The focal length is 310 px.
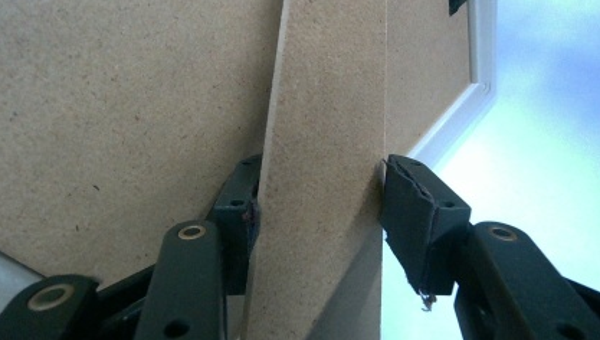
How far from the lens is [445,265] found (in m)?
0.075

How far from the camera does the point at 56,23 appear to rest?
0.097 meters

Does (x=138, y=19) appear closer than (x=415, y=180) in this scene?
No

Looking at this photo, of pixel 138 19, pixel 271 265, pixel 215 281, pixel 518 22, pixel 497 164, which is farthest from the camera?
pixel 518 22

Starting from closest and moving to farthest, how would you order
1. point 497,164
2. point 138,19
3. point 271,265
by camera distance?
1. point 271,265
2. point 138,19
3. point 497,164

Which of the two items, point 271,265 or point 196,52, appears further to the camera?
point 196,52

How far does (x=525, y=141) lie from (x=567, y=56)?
93 mm

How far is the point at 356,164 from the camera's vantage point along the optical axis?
0.093 metres

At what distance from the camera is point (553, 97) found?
0.729ft

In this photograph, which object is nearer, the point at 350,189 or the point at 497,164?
the point at 350,189

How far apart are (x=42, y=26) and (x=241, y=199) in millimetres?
84

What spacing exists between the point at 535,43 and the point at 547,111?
6.6cm

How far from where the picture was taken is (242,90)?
134 millimetres

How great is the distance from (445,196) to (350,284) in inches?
1.38

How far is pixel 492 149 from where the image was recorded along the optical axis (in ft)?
0.676

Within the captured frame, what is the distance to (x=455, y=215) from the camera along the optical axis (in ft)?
0.230

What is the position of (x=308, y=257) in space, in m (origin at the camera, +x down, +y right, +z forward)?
(0.023, 0.002, 0.083)

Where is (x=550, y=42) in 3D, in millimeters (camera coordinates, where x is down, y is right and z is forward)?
(-101, 198, 245)

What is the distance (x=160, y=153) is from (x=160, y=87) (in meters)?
0.025

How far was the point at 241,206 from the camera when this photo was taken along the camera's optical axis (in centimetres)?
7.4

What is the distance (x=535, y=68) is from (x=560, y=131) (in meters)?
0.057

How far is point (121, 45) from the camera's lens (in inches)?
4.21

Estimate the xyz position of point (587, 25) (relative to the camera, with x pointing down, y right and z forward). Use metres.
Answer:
(-0.118, 0.234, 0.254)
